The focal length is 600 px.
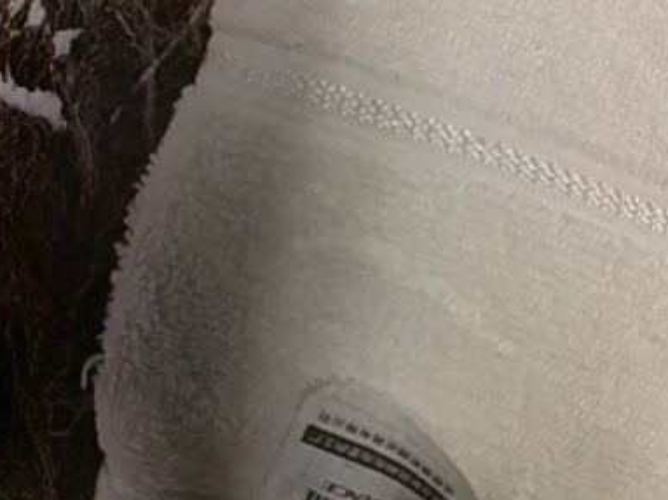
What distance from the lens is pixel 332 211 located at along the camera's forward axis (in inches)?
3.35

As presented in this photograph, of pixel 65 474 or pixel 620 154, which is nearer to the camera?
pixel 620 154

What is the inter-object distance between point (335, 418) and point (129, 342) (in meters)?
0.037

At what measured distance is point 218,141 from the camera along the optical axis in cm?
9.0

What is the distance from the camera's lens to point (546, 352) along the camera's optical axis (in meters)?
0.079

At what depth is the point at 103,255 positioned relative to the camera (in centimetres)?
10.5

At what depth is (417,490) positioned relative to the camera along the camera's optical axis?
3.40 inches

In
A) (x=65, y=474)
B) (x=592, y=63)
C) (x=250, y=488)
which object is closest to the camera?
(x=592, y=63)

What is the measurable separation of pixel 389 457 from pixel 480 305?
2.7cm

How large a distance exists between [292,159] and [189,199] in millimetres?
18

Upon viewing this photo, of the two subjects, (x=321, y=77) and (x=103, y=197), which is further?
(x=103, y=197)

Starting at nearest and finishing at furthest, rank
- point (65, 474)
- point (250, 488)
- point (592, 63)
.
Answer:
point (592, 63), point (250, 488), point (65, 474)

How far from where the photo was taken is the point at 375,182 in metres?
0.083

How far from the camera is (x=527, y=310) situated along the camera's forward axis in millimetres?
79

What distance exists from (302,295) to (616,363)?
0.046 metres

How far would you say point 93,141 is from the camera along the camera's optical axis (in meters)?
0.102

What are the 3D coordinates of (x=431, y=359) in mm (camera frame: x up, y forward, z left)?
(-16, 84, -14)

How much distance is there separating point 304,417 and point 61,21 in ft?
0.279

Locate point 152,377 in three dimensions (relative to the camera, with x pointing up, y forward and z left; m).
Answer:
(-0.021, 0.095, 0.030)

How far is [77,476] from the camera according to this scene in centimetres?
11.6

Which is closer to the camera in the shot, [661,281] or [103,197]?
[661,281]

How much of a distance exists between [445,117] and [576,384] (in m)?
0.041

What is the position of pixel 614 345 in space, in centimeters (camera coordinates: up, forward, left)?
(-1.3, 7.6, -3.9)
